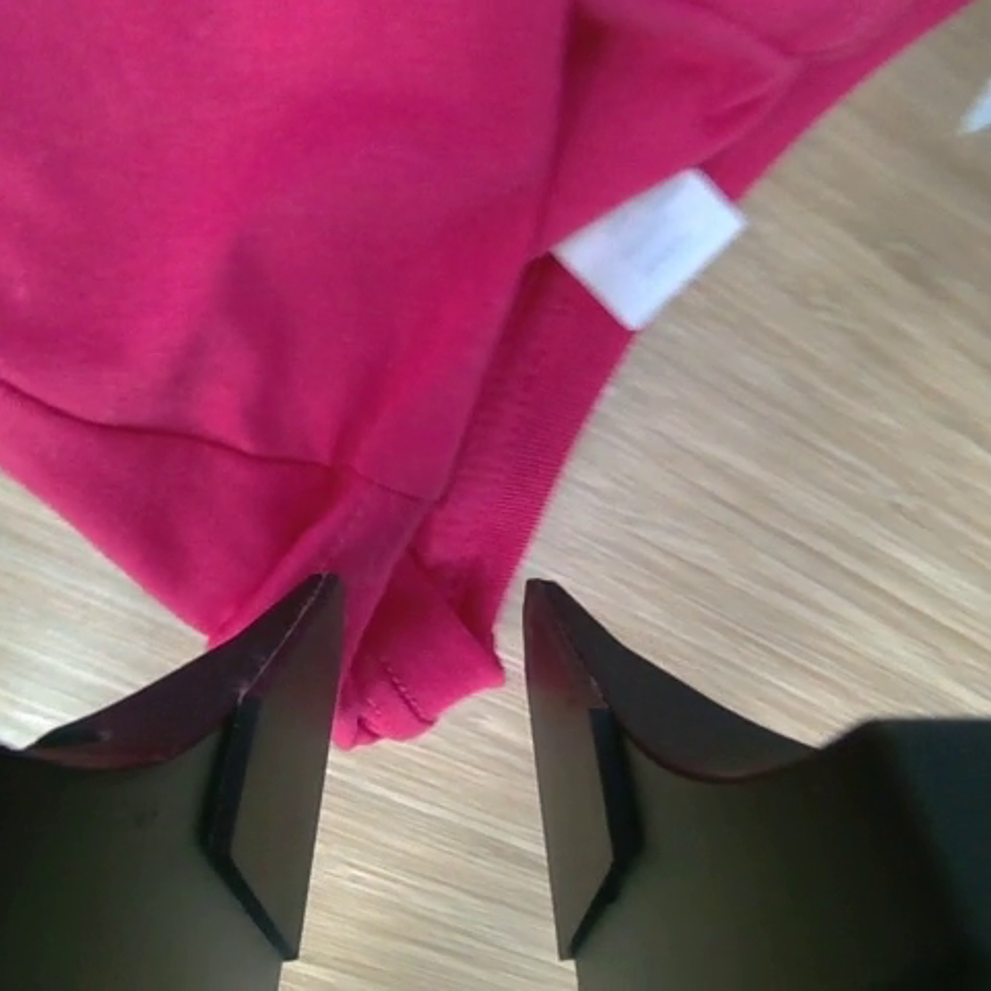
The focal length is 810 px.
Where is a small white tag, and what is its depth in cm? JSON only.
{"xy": [634, 259], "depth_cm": 14.0}
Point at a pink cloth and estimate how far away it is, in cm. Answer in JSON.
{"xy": [203, 259], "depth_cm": 14.3}
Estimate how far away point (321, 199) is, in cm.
13.9
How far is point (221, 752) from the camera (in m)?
0.073
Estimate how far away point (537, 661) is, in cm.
12.6
